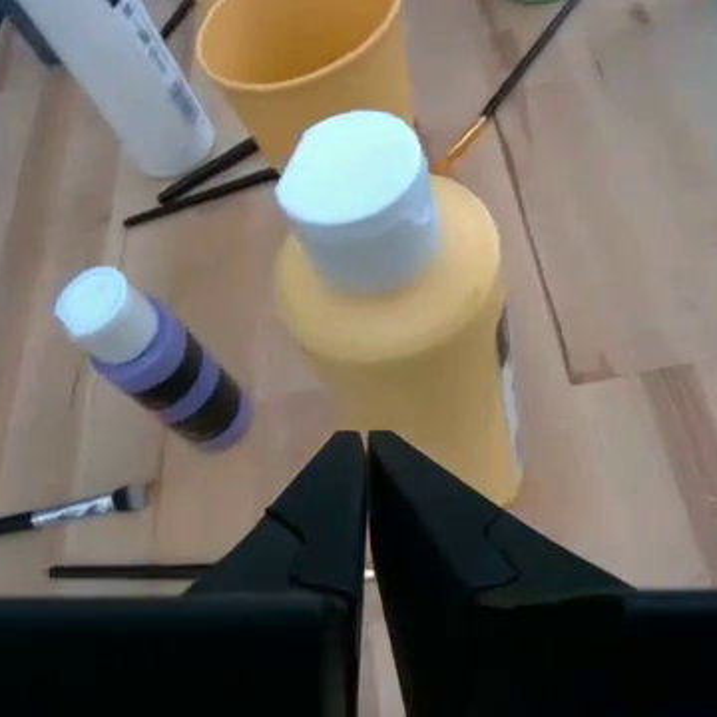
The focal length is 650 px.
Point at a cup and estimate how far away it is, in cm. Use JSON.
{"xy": [311, 52], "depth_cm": 28.5}
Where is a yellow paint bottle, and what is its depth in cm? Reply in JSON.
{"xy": [387, 269], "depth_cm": 12.4}
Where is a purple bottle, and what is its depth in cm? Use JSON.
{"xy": [152, 359], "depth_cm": 22.2}
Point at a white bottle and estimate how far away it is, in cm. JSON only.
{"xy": [104, 38], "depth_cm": 30.4}
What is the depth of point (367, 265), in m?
0.12
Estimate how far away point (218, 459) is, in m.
0.28
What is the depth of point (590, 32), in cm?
33.5
